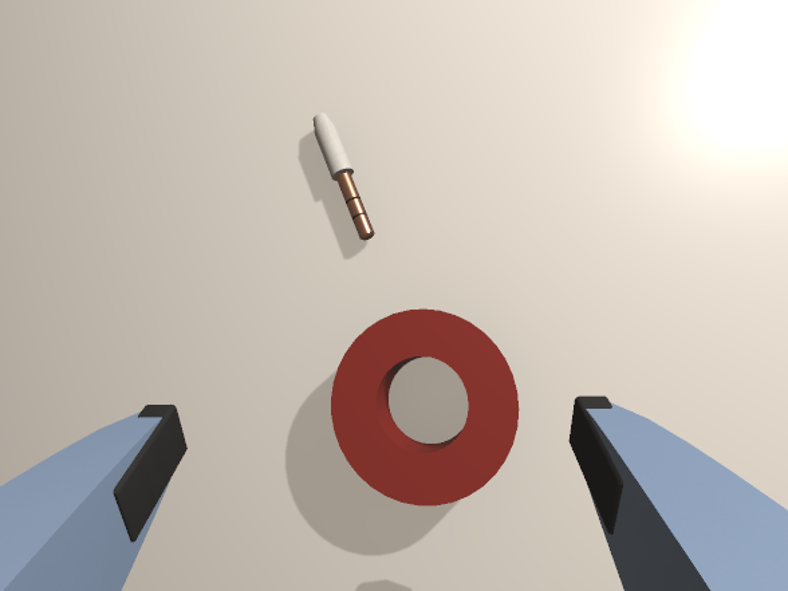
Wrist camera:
With 6 centimetres more along my pointing direction, would I still be short of the roll of tape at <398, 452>?
no
To line the tool tip up with the plug, do you move up or down in the image?
up
The spot at <276, 274> right of the gripper?
no
Determine whether the spot at <213, 393> is within 20 centimetres of the end-effector fingertips.
yes
How far do I shift left or right to line up with the plug?
left: 1.9 centimetres
